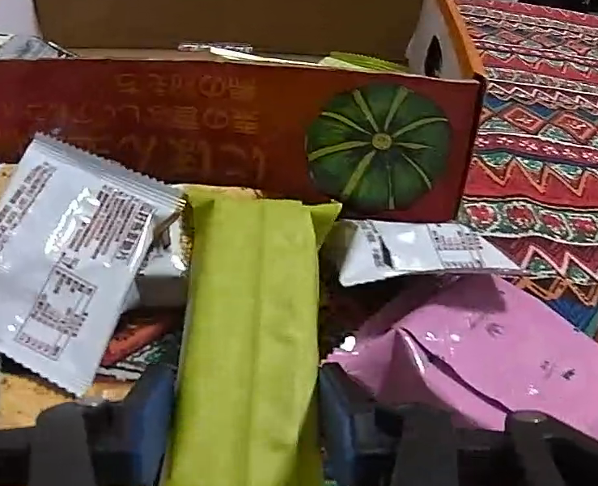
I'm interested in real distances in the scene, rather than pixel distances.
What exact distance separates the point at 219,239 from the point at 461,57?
0.495 ft

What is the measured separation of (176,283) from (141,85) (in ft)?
0.291

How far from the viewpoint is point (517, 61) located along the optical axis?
1.529ft

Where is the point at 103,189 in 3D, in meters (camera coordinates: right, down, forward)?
(-0.068, -0.019, 0.201)

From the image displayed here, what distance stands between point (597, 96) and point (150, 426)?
43.3 cm

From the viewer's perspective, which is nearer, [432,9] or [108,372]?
[108,372]

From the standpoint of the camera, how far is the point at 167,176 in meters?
0.261

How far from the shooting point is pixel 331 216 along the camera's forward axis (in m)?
0.201

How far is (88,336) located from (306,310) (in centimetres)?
6.9

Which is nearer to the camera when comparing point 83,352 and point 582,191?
point 83,352

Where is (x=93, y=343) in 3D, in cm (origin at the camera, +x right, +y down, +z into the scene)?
(-6.2, 3.1, 17.4)

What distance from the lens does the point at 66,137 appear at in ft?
0.832

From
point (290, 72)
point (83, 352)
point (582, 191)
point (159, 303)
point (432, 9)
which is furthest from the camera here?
point (432, 9)

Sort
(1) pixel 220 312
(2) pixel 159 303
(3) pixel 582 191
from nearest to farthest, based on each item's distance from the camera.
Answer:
(1) pixel 220 312
(2) pixel 159 303
(3) pixel 582 191

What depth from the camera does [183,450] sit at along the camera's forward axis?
0.119 meters

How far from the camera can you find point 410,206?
0.835ft

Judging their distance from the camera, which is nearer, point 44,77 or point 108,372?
point 108,372

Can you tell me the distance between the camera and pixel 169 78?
230mm

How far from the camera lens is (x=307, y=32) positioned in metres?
0.434

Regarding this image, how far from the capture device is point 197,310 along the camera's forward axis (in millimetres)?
149

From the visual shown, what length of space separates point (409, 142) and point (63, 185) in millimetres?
133

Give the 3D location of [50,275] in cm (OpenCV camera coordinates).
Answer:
(-7.8, 1.0, 17.7)

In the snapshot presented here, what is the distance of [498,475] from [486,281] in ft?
0.396
